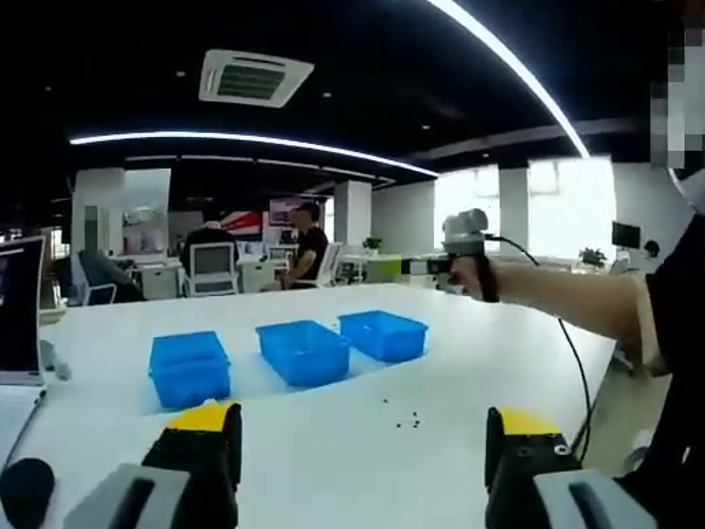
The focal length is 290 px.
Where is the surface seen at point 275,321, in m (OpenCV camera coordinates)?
(-0.210, 0.155, 0.763)

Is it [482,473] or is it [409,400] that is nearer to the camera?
[482,473]

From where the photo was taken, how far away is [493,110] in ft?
9.235

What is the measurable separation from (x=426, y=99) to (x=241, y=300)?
2916 millimetres

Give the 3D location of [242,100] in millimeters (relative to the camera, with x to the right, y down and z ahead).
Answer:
(-1102, -1660, 2430)

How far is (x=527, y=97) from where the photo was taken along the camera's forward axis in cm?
237.6

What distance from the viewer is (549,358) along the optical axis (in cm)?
46.1

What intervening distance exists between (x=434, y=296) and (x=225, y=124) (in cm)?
339.9

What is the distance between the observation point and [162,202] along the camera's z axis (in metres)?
3.356

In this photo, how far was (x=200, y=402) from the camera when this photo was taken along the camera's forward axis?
1.059ft

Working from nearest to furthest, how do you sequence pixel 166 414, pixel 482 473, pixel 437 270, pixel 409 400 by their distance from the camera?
pixel 482 473 → pixel 166 414 → pixel 409 400 → pixel 437 270

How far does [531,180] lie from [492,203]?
33.32 inches

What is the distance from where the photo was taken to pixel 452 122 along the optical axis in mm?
3308

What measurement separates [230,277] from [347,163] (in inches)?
125.21

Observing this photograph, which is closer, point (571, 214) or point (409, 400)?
point (409, 400)

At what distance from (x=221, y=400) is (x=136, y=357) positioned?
0.264m

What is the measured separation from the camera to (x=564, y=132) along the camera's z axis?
109.19 inches

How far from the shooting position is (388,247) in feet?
17.745

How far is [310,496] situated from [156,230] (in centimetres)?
410.3

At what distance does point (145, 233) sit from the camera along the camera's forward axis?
3.166 meters

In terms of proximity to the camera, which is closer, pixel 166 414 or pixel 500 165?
pixel 166 414

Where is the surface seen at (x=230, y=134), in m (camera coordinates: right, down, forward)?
(-1.634, -1.753, 3.367)

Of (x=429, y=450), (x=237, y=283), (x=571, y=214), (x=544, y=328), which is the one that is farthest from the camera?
(x=571, y=214)
